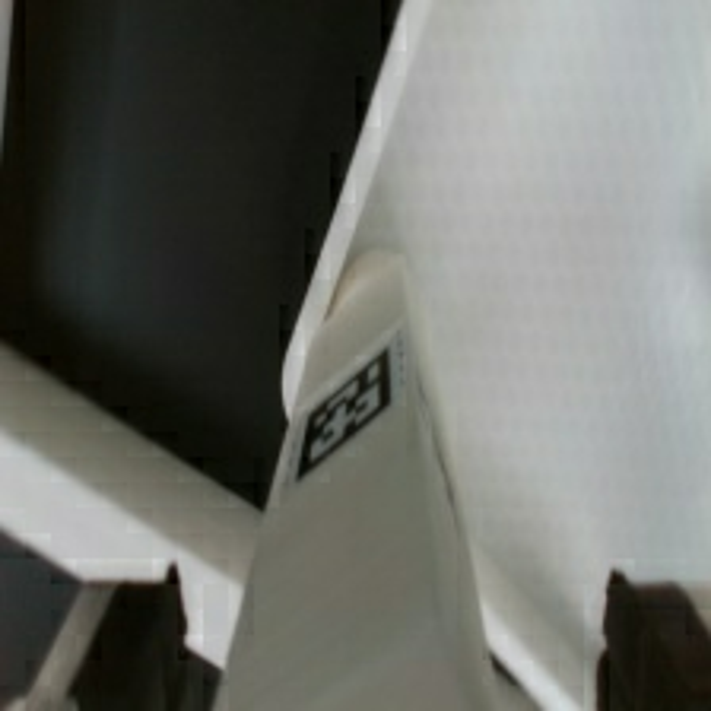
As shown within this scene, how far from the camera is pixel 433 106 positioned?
169 mm

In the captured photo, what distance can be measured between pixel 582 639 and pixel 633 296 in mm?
79

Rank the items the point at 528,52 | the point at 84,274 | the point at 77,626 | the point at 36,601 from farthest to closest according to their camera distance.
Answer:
the point at 36,601, the point at 84,274, the point at 528,52, the point at 77,626

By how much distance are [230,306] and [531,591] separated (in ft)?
0.432

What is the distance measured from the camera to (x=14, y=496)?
0.167 meters

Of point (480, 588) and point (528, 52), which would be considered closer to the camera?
point (528, 52)

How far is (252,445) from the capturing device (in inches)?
7.64

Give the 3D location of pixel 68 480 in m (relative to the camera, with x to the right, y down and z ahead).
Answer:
(-0.096, 0.024, 0.165)

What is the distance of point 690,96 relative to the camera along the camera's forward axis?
16.5cm

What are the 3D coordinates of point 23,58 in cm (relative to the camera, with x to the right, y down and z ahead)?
(-11.7, -5.7, 17.4)

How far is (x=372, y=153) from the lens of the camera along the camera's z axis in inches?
6.35

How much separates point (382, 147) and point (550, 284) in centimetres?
6.5

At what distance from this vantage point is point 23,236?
7.25 inches

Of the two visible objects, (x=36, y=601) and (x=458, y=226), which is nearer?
(x=458, y=226)

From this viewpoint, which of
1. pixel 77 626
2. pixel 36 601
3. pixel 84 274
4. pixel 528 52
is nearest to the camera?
pixel 77 626

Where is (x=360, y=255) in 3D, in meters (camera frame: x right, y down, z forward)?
(0.000, -0.019, 0.179)

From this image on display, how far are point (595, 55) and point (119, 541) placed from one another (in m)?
0.181

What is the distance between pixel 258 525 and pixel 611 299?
13.8 cm

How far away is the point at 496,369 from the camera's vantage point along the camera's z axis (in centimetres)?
18.3

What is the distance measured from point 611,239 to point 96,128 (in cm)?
18.0

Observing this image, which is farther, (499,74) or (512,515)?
(512,515)

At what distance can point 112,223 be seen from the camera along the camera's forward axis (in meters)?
0.182

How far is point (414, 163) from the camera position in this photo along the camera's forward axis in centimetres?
17.3
